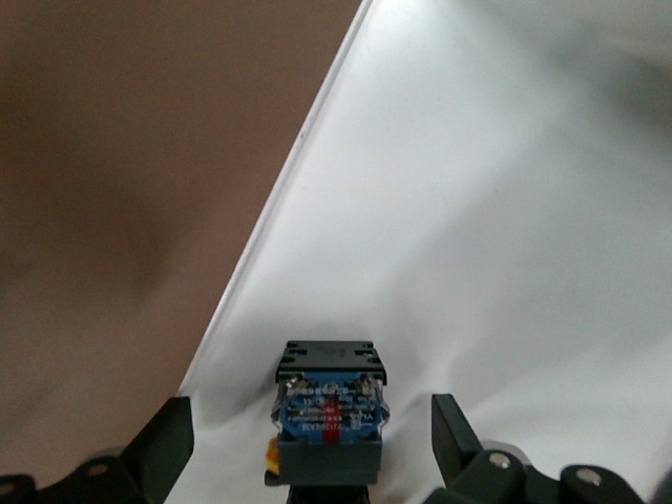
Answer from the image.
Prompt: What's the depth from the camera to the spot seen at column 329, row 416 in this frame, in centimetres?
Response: 13.1 cm.

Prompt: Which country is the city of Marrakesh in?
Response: Morocco

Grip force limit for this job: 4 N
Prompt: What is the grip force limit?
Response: 4 N

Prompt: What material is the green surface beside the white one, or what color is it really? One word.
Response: Brown

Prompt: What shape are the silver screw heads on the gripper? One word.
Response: Round

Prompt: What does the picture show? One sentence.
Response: A small electrical part with a clear cover and a blue and red inside sits between black gripper fingers, above a white surface next to a brown one.

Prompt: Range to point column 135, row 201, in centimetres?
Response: 15.2 cm.

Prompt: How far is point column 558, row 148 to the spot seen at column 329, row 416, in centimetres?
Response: 12.6 cm.

